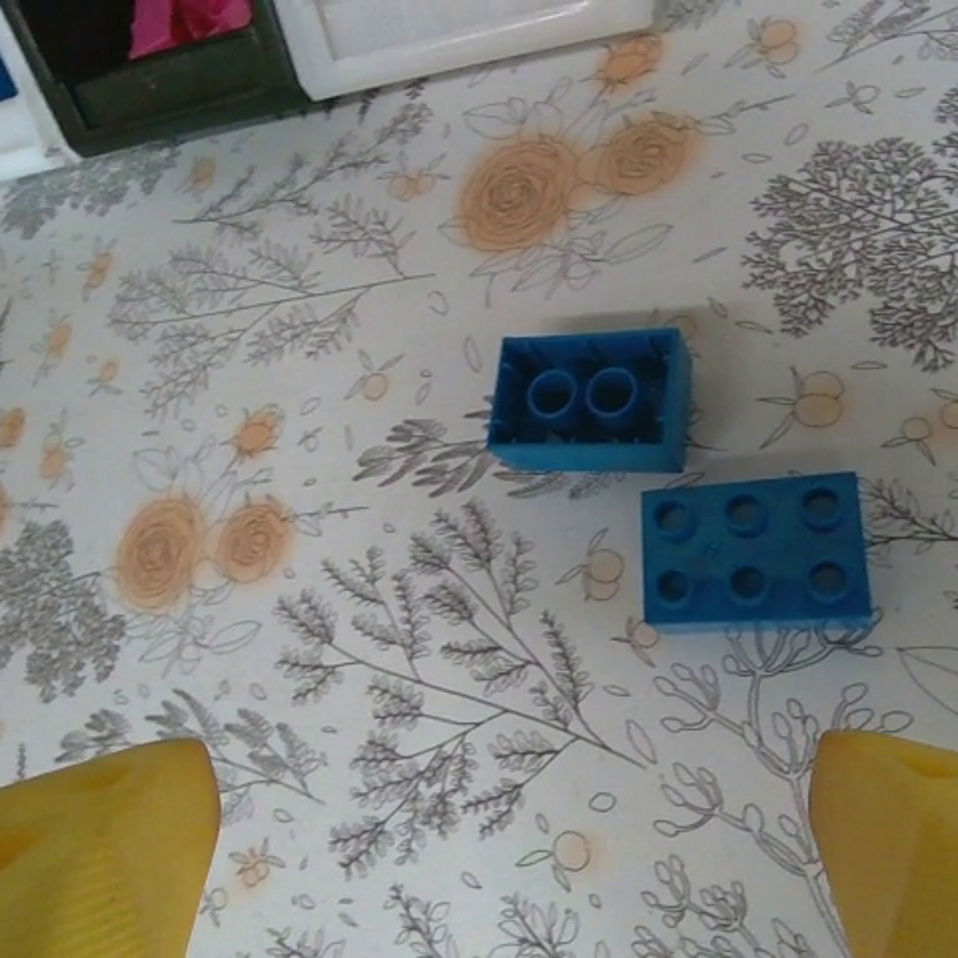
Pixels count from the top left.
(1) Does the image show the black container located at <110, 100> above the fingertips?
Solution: yes
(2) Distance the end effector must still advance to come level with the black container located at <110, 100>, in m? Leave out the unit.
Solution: 0.266
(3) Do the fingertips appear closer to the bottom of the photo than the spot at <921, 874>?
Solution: no
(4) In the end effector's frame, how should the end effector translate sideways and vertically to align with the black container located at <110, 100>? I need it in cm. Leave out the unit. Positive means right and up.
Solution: -15.3, 7.8
